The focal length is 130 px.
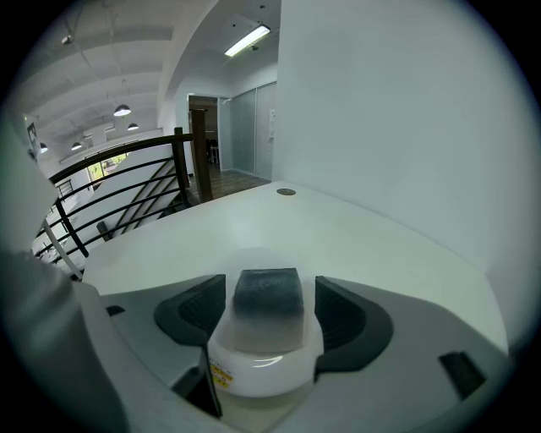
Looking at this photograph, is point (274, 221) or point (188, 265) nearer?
point (188, 265)

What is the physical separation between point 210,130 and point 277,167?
4.819 meters

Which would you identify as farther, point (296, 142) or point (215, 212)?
point (296, 142)

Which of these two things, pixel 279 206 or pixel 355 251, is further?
pixel 279 206

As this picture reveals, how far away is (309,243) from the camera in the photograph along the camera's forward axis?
201 millimetres

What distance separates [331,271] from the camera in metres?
0.154

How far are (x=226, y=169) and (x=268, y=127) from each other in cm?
217.5

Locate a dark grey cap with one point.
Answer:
[266,309]

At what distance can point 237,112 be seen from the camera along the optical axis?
323.1cm

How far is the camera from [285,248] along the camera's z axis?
19.2cm

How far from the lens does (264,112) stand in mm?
2656

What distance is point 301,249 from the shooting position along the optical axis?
0.622ft

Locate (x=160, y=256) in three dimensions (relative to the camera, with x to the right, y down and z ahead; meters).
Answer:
(-0.162, 0.063, 0.155)

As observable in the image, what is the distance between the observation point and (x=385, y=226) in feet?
0.824

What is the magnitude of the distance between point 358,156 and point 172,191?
174.5 centimetres

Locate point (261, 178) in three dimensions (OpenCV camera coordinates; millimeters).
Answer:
(-171, -1053, 3582)

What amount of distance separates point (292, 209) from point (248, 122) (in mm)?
3840

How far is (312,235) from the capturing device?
0.722 ft
